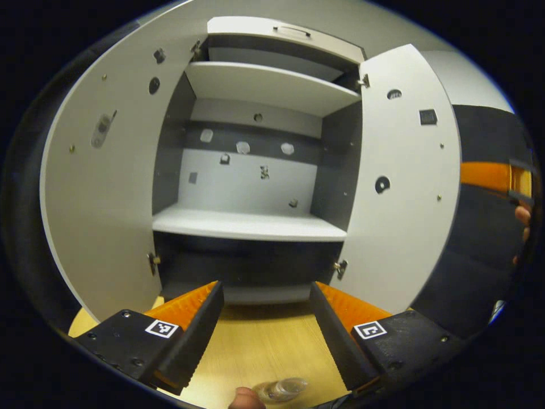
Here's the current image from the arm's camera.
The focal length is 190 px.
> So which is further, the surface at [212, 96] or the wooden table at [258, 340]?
The surface at [212, 96] sits farther back.
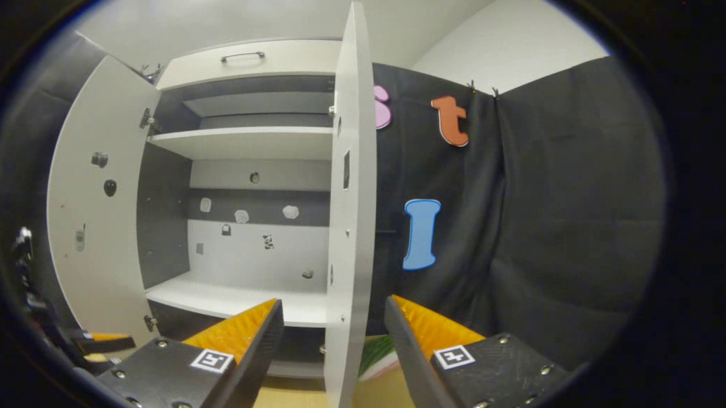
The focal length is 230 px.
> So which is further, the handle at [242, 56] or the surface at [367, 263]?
The handle at [242, 56] sits farther back.
